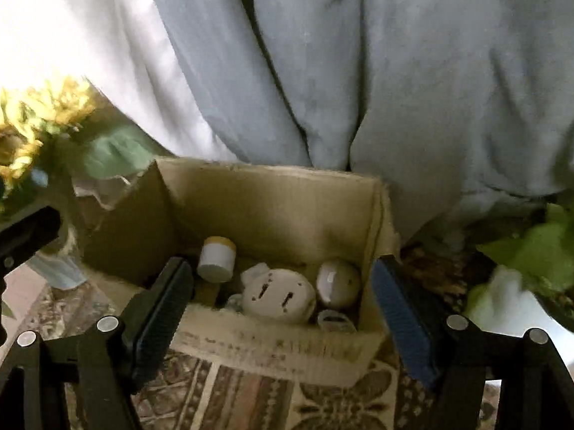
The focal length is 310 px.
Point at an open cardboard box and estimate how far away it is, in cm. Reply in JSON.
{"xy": [276, 196], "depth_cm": 29.3}
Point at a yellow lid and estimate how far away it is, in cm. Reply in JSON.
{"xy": [218, 240], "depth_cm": 33.6}
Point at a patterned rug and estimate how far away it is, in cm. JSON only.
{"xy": [276, 411], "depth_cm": 22.9}
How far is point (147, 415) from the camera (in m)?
0.218
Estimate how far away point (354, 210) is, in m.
0.281
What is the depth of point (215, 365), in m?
0.269
